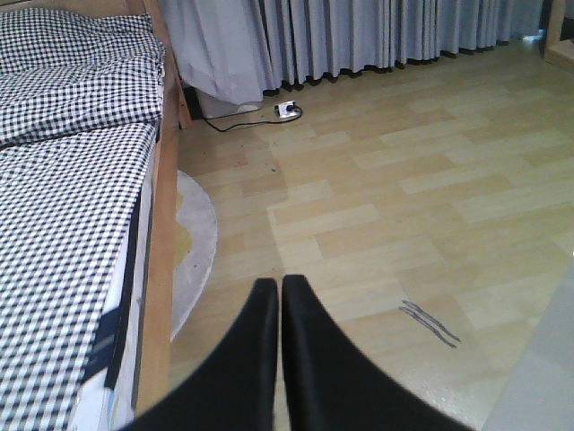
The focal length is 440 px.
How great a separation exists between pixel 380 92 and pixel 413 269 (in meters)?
1.346

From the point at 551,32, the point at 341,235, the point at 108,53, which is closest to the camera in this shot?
the point at 341,235

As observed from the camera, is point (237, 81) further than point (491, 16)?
No

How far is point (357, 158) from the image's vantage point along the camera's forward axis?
1.945 m

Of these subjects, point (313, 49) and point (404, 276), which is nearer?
point (404, 276)

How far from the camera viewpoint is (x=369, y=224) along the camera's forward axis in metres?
1.579

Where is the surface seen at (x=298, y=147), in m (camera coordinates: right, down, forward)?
(0.102, -0.236, 2.094)

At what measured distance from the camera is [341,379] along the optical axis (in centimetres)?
7.2

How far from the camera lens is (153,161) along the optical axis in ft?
4.180

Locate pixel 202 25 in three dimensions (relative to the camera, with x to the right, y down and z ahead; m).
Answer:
(-0.364, -0.845, 2.195)

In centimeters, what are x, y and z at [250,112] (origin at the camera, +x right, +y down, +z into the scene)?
(-14.4, -47.5, 248.5)

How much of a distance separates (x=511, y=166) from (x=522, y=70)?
0.981 metres

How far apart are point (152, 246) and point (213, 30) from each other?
155.9cm

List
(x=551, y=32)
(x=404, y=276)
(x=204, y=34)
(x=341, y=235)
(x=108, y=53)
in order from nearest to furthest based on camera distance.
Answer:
(x=404, y=276) < (x=341, y=235) < (x=108, y=53) < (x=204, y=34) < (x=551, y=32)

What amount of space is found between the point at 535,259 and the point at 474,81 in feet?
4.465

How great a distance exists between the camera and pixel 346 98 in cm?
245.7

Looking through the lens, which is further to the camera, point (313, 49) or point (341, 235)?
point (313, 49)

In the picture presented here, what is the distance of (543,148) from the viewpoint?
1.810 meters

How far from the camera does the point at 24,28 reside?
1.835m

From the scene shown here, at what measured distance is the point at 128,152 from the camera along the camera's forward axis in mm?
1185

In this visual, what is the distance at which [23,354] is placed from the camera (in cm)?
68.2

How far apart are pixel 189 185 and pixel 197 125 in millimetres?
623

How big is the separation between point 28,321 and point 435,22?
2.543 metres
